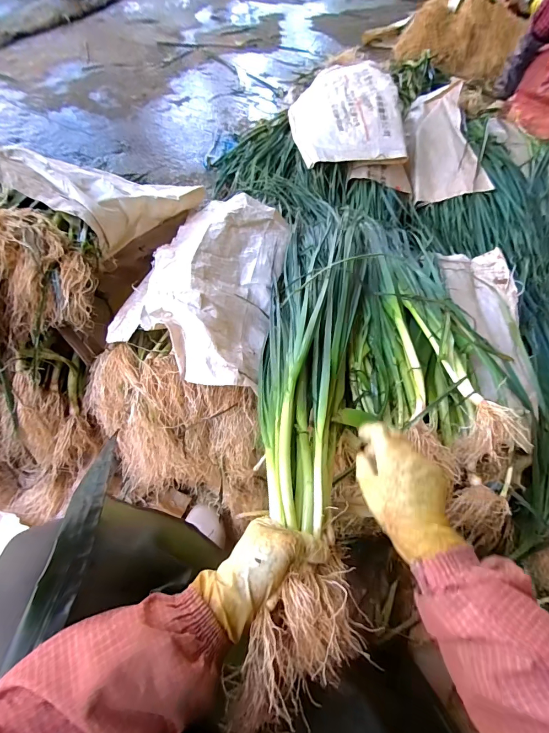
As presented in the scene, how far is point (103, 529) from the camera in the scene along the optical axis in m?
0.34

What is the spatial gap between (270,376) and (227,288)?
202mm

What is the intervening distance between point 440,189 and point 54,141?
5.063ft

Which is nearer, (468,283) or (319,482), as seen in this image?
(319,482)

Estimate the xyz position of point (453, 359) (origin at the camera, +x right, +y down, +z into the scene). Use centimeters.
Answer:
(27.6, -1.1, 54.7)

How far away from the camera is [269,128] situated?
1.37 metres

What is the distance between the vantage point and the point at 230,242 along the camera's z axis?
2.366 ft

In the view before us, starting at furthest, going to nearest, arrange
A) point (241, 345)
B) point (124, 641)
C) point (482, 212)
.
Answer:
point (482, 212)
point (241, 345)
point (124, 641)

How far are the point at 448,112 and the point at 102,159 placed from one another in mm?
1310

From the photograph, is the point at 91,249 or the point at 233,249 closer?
the point at 91,249

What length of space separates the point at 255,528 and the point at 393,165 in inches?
44.44

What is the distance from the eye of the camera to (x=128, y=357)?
58.7 centimetres

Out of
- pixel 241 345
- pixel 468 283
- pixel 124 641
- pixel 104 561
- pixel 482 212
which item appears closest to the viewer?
pixel 124 641

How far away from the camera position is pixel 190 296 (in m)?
0.57

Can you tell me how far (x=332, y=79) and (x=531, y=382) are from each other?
45.44 inches

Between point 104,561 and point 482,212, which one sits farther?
point 482,212

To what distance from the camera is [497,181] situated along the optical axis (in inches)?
42.62

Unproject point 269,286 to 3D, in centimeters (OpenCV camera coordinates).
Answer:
(-1.0, -15.5, 68.8)

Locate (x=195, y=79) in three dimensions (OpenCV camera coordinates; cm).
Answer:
(-42.4, -153.8, 189.9)

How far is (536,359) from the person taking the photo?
0.86 meters

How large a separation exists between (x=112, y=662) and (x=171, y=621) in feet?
0.15

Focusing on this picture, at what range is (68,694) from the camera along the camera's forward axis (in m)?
0.24

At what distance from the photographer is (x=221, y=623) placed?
29.9cm
